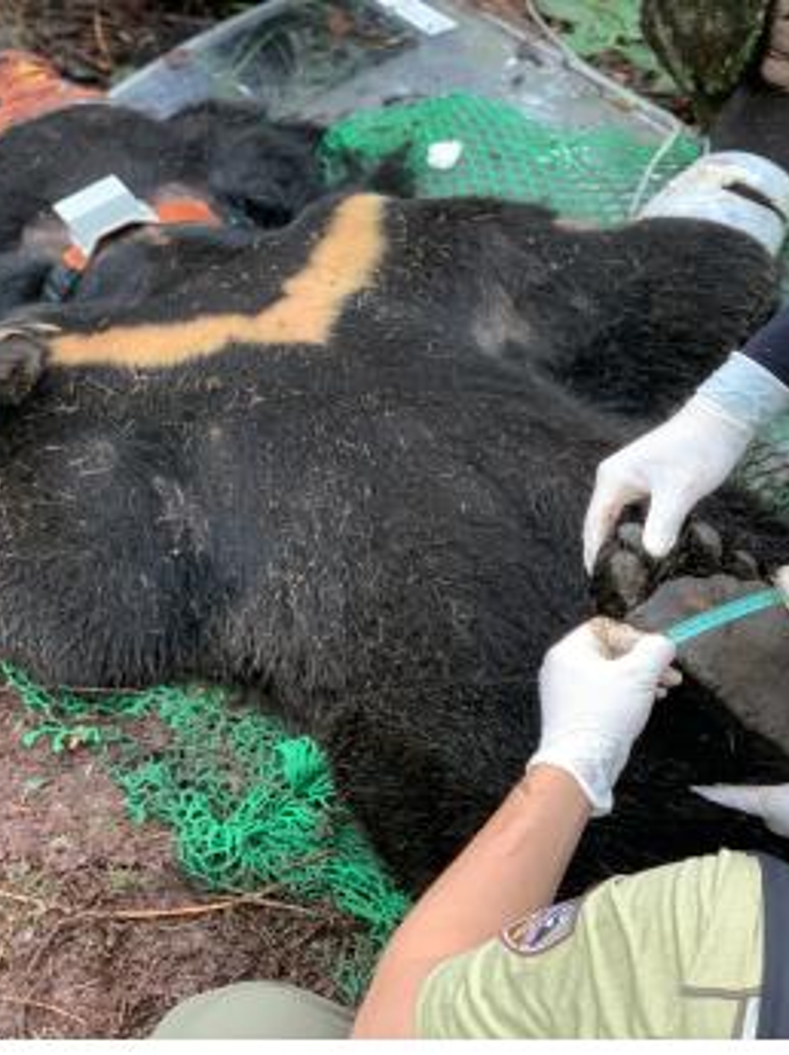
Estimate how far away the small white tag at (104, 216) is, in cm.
338.7
